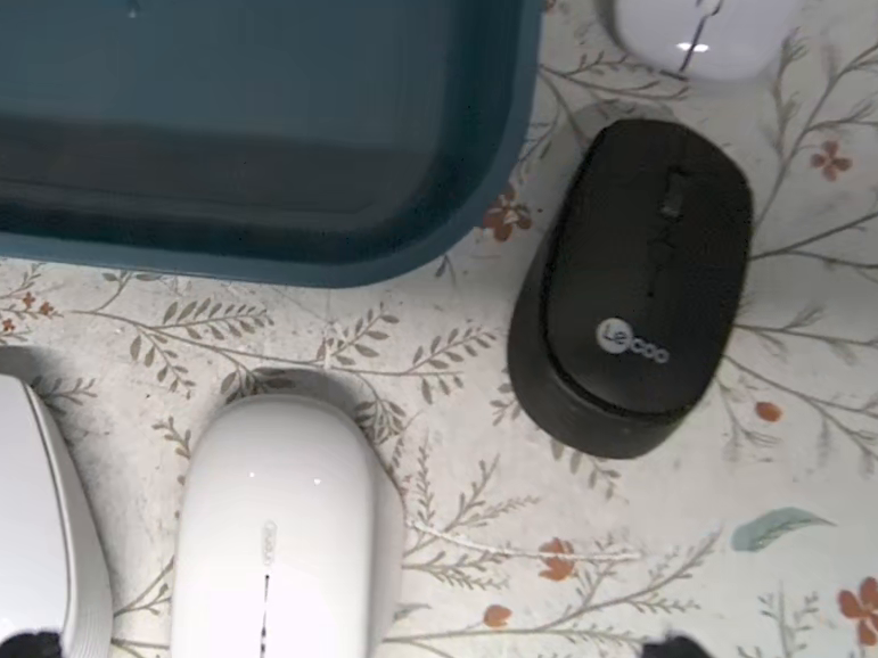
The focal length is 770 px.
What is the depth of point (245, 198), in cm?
24.8
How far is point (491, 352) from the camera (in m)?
0.250
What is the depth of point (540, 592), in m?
0.242
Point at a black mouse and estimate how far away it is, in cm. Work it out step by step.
Pixel: (631, 294)
Edges: (564, 442), (708, 142)
Apparent span = √((708 − 564)² + (442 − 142)²) = 333 px
True span ≈ 9.8 cm
Distance = focal length × true span / apparent span = 770 × 9.8 / 333 = 22.7 cm
